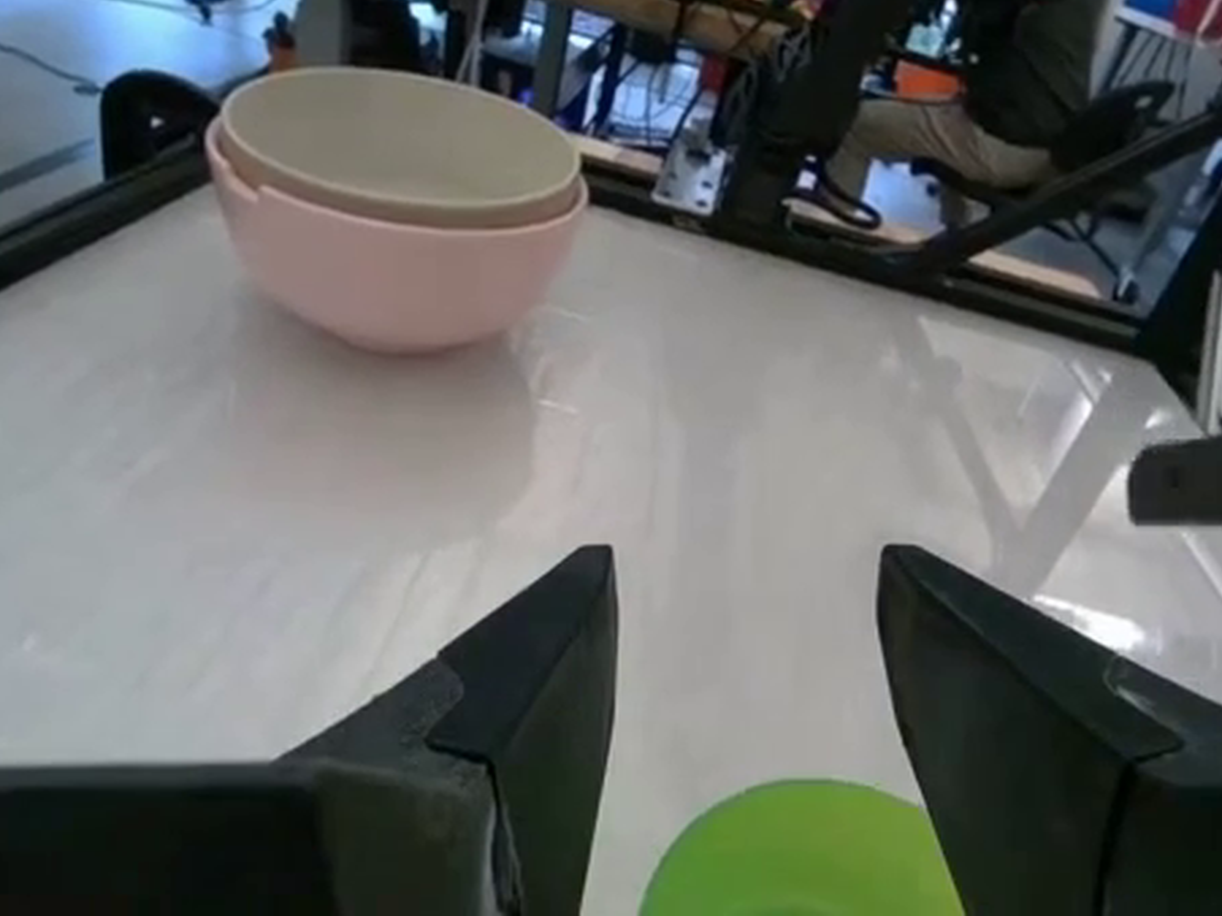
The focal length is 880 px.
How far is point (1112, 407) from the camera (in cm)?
67.1
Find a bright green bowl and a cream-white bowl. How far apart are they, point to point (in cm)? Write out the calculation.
Bright green bowl: pixel (811, 846), depth ≈ 24.7 cm
Cream-white bowl: pixel (383, 144), depth ≈ 49.2 cm
Offset across the image ≈ 34.4 cm
Depth offset = 49.2 − 24.7 = 24.5 cm
Distance = √(offset across the image² + depth offset²) = √(34.4² + 24.5²) = 42.2 cm
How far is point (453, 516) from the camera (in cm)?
37.2
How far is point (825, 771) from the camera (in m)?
0.308
